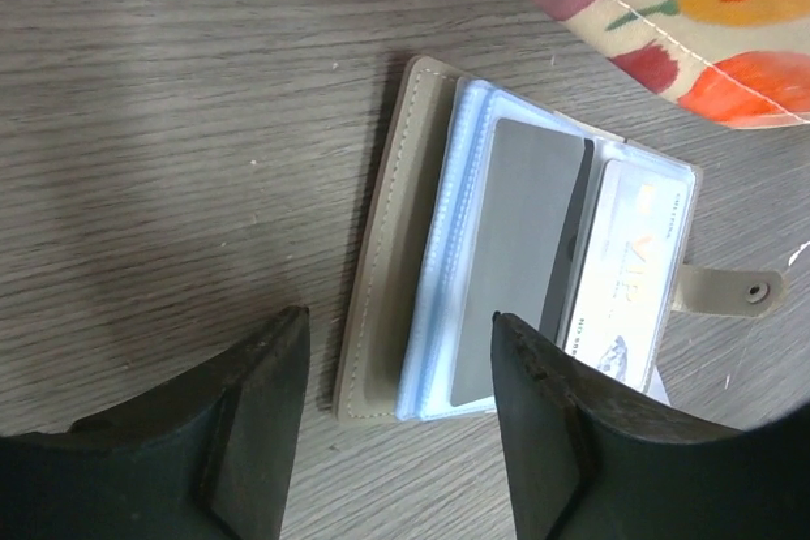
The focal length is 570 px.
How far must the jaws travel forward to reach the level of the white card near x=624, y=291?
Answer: It's 46 millimetres.
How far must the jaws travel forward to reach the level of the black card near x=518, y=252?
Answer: It's 33 millimetres.
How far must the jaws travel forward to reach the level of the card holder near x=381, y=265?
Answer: It's 20 millimetres.
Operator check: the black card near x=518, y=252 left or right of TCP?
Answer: The black card near x=518, y=252? right.
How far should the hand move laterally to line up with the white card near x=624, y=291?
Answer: 86 millimetres to the right, more or less.
